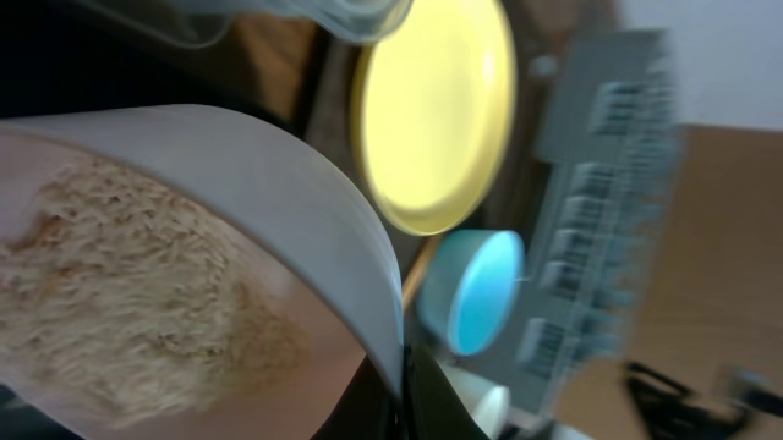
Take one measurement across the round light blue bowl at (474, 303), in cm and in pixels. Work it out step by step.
Physical size ≈ 10.3 cm
Edges: (446, 342), (494, 231)
Size in pixels = √((494 - 446)² + (342 - 231)²) = 121 px
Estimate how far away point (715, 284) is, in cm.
87.0
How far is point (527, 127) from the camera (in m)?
0.449
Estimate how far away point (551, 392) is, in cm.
44.6
